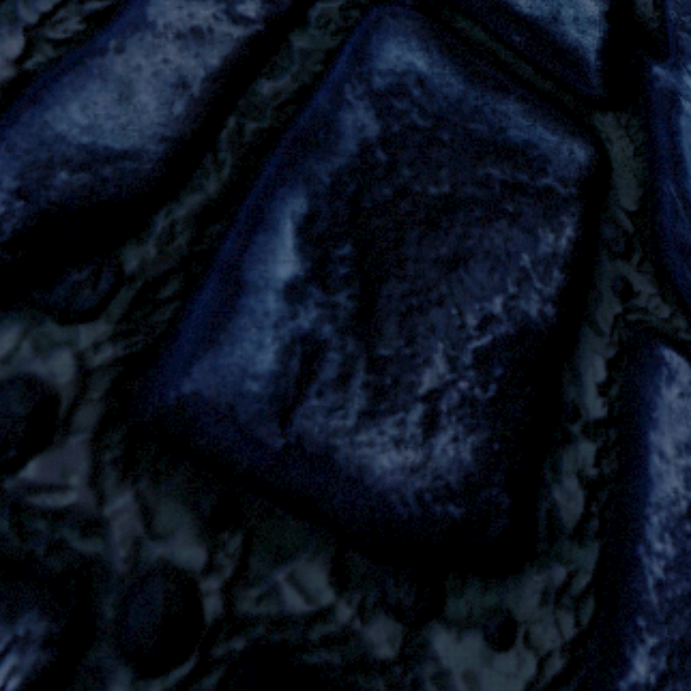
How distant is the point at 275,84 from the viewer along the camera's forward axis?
67 cm

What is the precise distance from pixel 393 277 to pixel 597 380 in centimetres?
25

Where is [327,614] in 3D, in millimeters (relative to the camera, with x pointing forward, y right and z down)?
(523, -17, 194)

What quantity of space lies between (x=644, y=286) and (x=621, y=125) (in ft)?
0.81

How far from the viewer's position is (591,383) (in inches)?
29.2

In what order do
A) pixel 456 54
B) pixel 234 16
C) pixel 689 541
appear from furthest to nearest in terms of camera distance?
pixel 456 54
pixel 689 541
pixel 234 16

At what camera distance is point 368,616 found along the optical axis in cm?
54

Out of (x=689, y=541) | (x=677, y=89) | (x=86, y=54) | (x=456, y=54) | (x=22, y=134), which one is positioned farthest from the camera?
(x=677, y=89)

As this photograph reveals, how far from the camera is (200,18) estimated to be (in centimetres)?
65

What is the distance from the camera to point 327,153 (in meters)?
0.67

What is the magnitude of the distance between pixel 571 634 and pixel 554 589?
0.04m

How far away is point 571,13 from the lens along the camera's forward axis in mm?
985

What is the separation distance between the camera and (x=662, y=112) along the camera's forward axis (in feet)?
3.28

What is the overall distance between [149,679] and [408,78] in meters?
0.64

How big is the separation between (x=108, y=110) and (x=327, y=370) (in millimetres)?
296

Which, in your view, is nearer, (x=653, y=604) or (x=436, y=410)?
(x=436, y=410)

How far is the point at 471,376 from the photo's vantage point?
2.19 feet

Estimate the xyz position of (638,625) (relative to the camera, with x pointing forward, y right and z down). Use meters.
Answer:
(0.66, 0.25, 0.24)

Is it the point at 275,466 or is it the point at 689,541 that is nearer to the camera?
the point at 275,466

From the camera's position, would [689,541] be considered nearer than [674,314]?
Yes

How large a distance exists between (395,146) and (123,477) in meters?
0.44

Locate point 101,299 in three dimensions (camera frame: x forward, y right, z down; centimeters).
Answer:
(51, -19, -4)

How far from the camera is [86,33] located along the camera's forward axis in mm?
581
